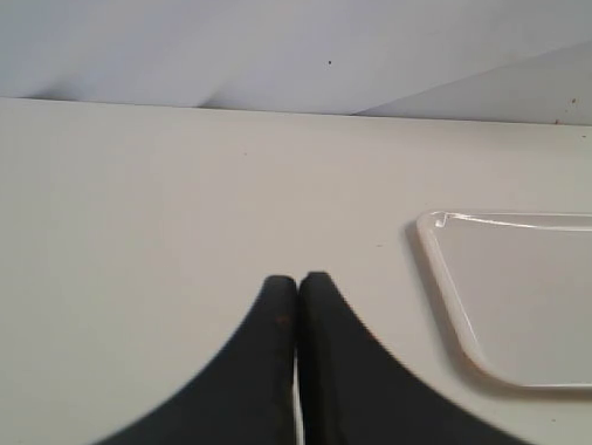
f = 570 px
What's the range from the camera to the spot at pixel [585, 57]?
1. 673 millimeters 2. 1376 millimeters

1

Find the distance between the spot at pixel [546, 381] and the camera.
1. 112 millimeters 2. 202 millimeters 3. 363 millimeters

3

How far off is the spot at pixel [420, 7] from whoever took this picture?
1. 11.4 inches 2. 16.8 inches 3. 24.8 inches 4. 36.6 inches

3

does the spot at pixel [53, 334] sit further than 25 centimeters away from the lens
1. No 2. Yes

2

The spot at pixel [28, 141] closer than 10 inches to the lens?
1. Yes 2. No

2

